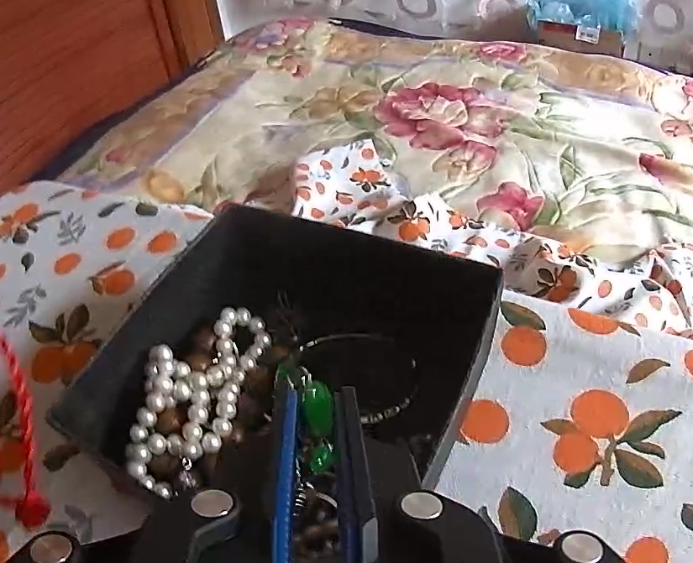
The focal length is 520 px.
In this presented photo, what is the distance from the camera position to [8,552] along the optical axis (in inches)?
6.81

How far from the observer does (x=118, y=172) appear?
2.611ft

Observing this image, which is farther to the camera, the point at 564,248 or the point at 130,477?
the point at 564,248

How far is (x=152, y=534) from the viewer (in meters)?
0.068

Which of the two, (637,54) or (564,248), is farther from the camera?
(637,54)

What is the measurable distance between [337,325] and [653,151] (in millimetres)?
863

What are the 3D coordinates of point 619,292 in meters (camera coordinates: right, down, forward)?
(0.307, 0.013, 0.524)

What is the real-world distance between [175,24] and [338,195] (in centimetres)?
79.0

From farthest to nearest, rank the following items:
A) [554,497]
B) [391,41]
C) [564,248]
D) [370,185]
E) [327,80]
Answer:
1. [391,41]
2. [327,80]
3. [370,185]
4. [564,248]
5. [554,497]

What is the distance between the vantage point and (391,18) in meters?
1.855

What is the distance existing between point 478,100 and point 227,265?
89.6 centimetres

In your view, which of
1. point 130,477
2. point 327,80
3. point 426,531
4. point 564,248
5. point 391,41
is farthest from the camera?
point 391,41

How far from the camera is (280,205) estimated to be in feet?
2.470

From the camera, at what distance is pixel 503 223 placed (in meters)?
0.705

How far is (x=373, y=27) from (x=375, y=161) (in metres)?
0.662

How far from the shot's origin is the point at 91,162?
2.703 ft

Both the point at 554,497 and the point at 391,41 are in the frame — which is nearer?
the point at 554,497

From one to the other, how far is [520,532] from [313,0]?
84.16 inches

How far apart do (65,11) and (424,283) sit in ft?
3.445

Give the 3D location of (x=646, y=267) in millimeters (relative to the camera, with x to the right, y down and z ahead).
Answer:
(386, -17, 585)

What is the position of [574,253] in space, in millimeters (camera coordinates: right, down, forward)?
(299, -36, 633)

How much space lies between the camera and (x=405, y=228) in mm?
639

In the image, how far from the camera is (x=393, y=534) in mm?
78
